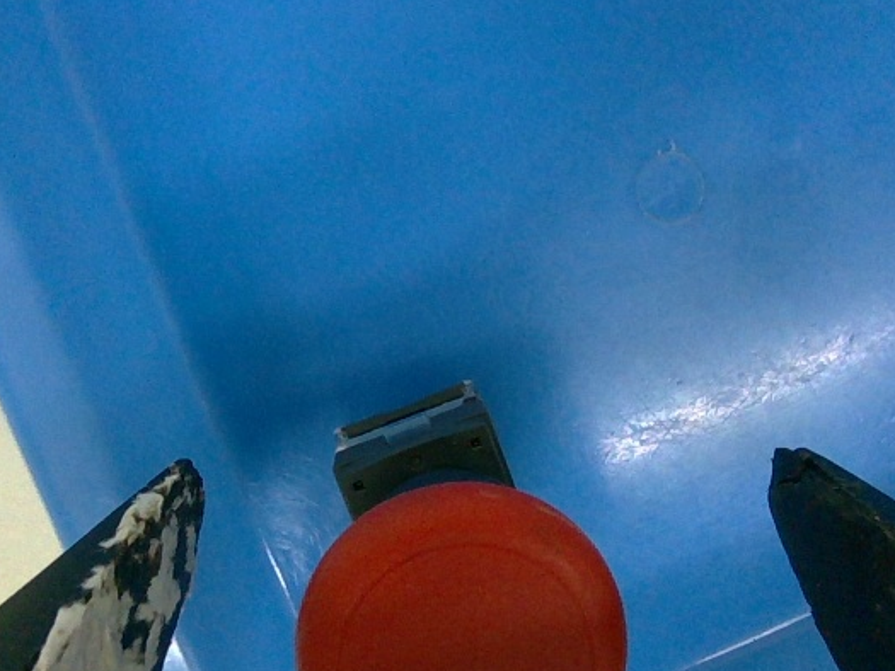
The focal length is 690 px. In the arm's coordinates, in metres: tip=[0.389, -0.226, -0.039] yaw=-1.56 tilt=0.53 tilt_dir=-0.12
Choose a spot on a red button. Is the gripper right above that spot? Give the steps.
Red button: at (461, 600)
Spot straight below the gripper: (493, 483)
Gap right in the picture ~ -0.007 m
Gap up in the picture ~ -0.008 m
Picture right, in the arm's axes = (cos(yaw), sin(yaw)) = (cos(-1.56), sin(-1.56)) = (0.011, -1.000)
Picture up, in the arm's axes = (-sin(yaw), cos(yaw)) = (1.000, 0.011)
Move = gap right * picture right + gap up * picture up = -0.007 * (0.011, -1.000) + (-0.008) * (1.000, 0.011) = (-0.008, 0.007) m
New position = tip + move = (0.389, -0.226) + (-0.008, 0.007) = (0.381, -0.219) m
Distance to move = sqrt((-0.008)**2 + 0.007**2) = 0.011 m
Lined up (within 0.02 m)? 0.011 < 0.02, so yes
